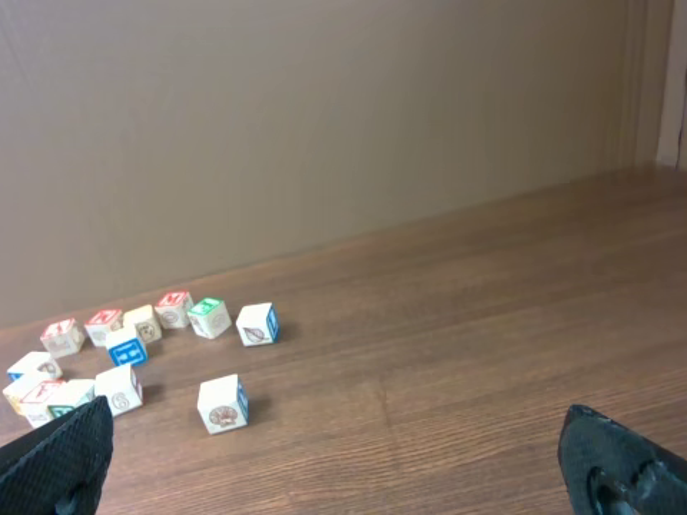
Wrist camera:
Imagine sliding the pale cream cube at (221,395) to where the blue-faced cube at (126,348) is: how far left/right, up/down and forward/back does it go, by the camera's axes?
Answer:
Left 12.2 centimetres, up 1.4 centimetres, forward 11.0 centimetres.
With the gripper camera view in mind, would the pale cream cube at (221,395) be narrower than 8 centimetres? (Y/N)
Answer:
Y.
